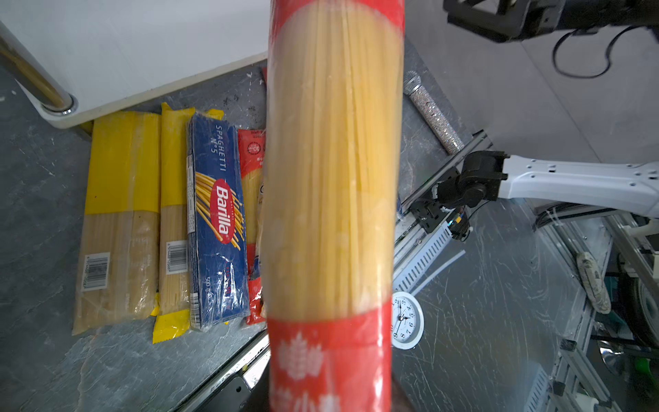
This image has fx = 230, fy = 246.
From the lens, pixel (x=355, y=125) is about 6.3 cm away.
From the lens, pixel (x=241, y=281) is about 30.3 cm away.
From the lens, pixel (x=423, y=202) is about 51.8 cm away.
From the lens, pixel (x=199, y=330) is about 27.2 cm away.
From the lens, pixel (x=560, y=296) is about 63.3 cm away.
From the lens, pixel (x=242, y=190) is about 34.8 cm away.
